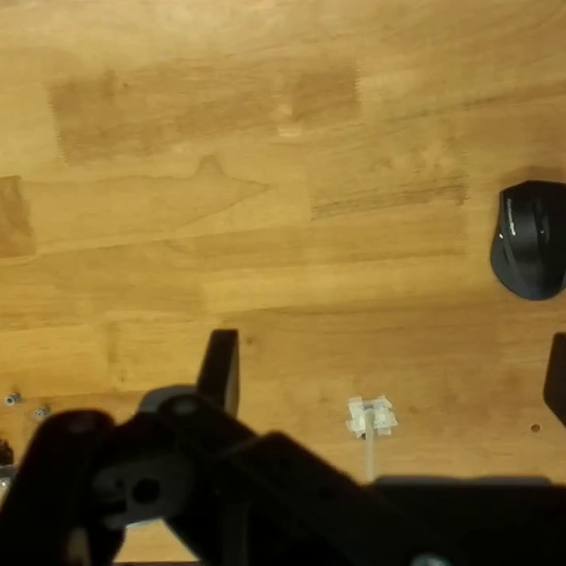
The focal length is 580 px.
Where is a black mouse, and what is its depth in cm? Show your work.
Pixel: (535, 244)
Edge pixels: (535, 181), (535, 300)
Apparent size = 300 − 181 = 119 px
Real size ≈ 10.0 cm
Distance from the camera = focal length × real size ÷ apparent size = 580 × 10.0 ÷ 119 = 48.7 cm
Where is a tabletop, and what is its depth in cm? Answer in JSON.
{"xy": [130, 283], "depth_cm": 56.6}
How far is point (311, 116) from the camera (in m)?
0.491
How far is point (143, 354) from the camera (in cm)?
59.0
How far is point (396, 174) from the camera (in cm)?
49.6
